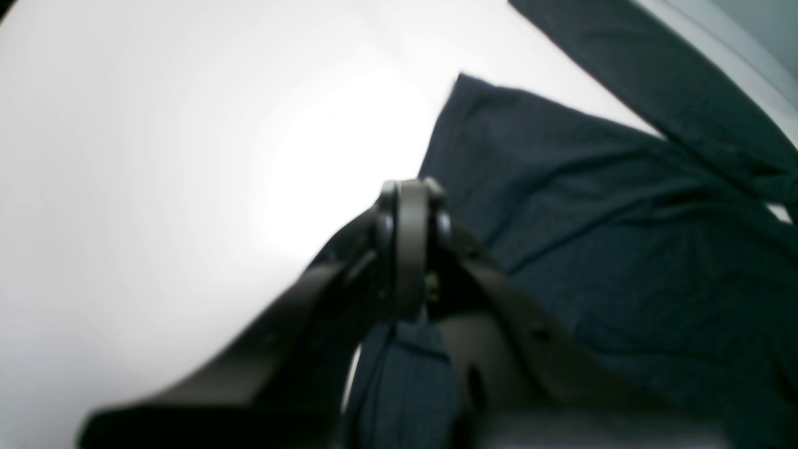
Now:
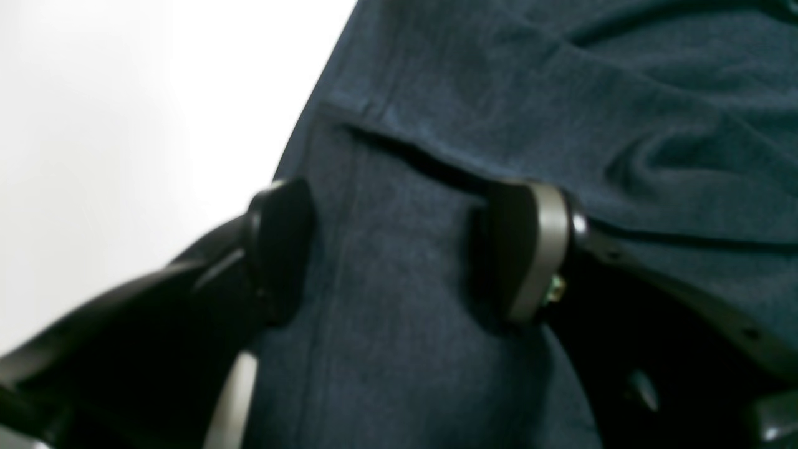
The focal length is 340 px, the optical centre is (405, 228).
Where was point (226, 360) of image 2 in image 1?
on the gripper
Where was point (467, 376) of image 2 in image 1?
out of view
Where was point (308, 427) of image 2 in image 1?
out of view
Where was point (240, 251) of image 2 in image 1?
on the gripper
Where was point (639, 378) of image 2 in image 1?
on the gripper
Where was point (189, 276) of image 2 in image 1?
on the gripper
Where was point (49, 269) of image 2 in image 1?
out of view
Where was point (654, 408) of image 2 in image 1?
on the gripper
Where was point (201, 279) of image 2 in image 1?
on the gripper
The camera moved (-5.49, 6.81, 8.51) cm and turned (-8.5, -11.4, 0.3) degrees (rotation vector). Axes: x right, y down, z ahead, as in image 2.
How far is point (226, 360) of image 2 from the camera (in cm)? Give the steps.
Match in image 1: it moves with the camera, so can't triangulate
Depth ≈ 7.8 cm
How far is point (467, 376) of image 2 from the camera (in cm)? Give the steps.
Match in image 1: out of view, so can't triangulate
Depth ≈ 10.1 cm
